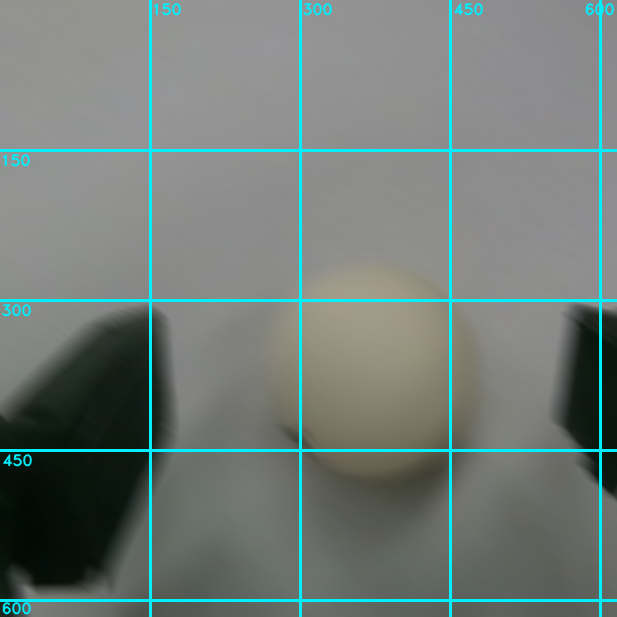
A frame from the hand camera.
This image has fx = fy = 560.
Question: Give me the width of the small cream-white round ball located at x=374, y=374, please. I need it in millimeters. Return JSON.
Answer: {"answer_mm": 36}

